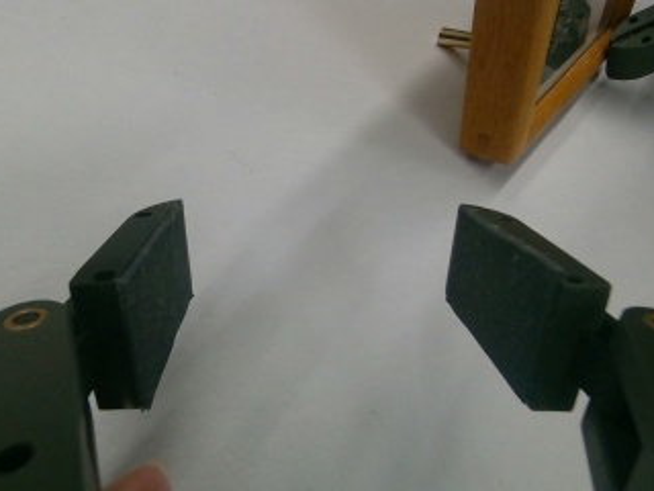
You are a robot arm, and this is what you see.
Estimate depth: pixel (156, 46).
The range from the camera to pixel (156, 46) is 16.9 cm.
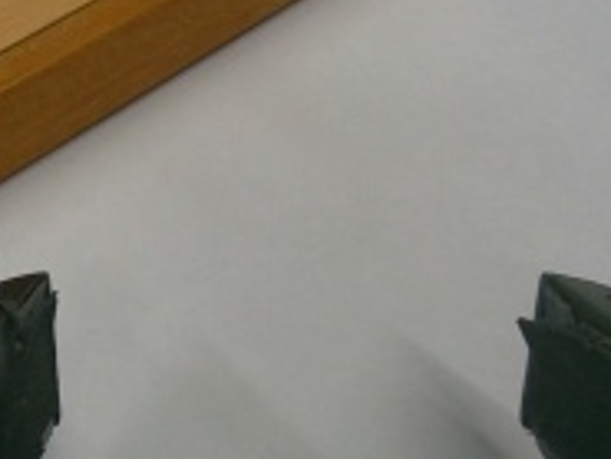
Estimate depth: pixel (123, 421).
The range from the camera to pixel (123, 421) is 11.6 cm.
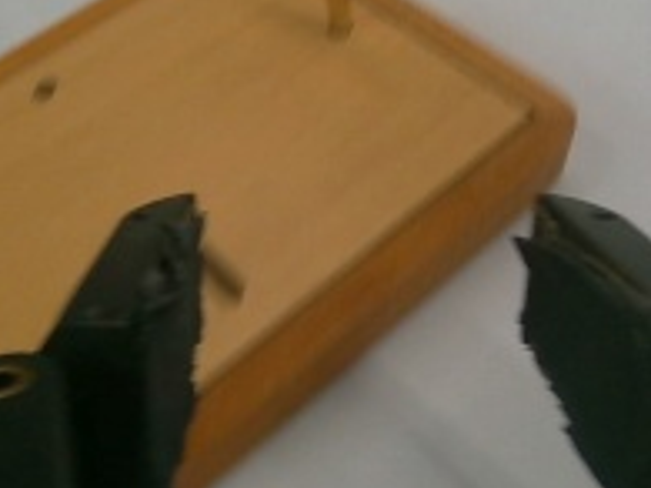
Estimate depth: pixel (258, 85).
The range from the camera to pixel (258, 85) is 17.4 cm.
